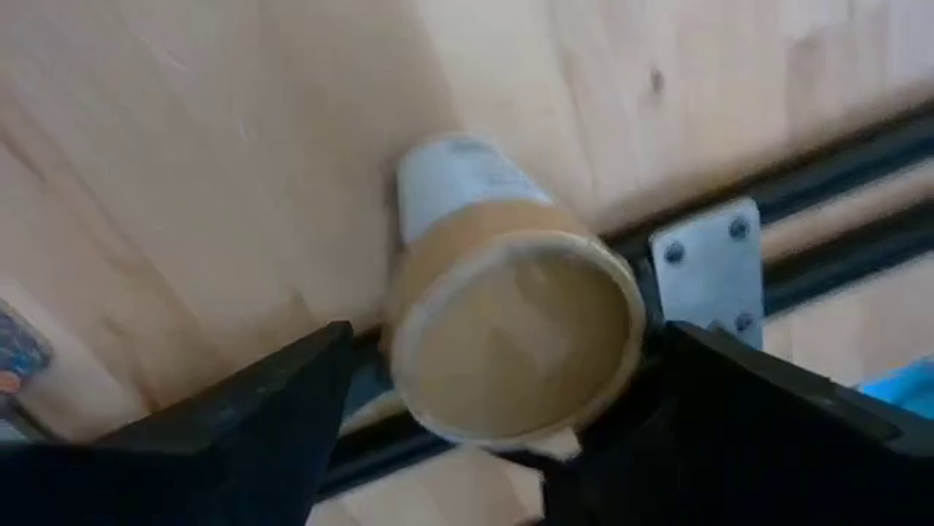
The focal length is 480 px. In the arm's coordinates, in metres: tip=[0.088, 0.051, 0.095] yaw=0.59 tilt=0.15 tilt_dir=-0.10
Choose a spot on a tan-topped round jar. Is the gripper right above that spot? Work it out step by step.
Tan-topped round jar: pixel (502, 329)
Spot straight below the gripper: (513, 346)
Offset right in the image ~ -0.003 m
Offset up in the image ~ 0.004 m
Image right, in the arm's axes = (cos(yaw), sin(yaw)) = (cos(0.59), sin(0.59)) = (0.831, 0.556)
Image up, in the arm's axes = (-sin(yaw), cos(yaw)) = (-0.556, 0.831)
Move = offset right * image right + offset up * image up = -0.003 * (0.831, 0.556) + 0.004 * (-0.556, 0.831) = (-0.005, 0.002) m
New position = tip + move = (0.088, 0.051) + (-0.005, 0.002) = (0.083, 0.053) m
Length of the move = sqrt((-0.005)**2 + 0.002**2) = 0.005 m
Lined up (within 0.02 m)? 0.005 < 0.02, so yes
